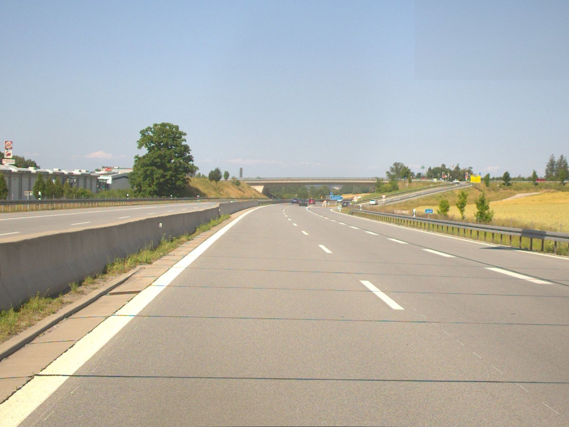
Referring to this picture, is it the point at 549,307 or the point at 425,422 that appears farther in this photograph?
the point at 549,307

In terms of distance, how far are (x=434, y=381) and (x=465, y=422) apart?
1864 mm

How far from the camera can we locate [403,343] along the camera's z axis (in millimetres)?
12855

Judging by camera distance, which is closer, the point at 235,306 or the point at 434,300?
the point at 235,306

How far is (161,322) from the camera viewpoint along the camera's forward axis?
14490 millimetres

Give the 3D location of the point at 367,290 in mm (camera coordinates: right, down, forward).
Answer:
(1382, 1279, 20240)

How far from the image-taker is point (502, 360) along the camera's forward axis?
38.3 ft

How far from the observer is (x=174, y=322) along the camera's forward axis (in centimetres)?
1453

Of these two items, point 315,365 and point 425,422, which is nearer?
point 425,422

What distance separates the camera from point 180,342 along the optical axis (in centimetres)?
1274

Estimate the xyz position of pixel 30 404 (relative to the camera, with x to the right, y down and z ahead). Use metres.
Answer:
(-1.83, 1.37, 8.81)

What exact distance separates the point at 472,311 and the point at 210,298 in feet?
12.6

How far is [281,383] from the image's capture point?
10009 millimetres

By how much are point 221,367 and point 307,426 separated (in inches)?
113

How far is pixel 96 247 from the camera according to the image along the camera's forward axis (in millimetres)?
21599

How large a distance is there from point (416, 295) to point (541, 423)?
1121 cm

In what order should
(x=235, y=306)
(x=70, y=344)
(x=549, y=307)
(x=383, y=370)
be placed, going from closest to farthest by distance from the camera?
1. (x=383, y=370)
2. (x=70, y=344)
3. (x=235, y=306)
4. (x=549, y=307)

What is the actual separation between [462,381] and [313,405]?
183 centimetres

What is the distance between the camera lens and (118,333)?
1330cm

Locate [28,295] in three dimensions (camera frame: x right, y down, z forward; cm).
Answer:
(-325, 103, 1548)

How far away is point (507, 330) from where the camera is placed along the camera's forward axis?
1457 cm

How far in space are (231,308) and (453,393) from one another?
714cm

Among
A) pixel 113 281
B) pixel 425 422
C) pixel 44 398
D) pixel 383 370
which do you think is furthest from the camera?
pixel 113 281
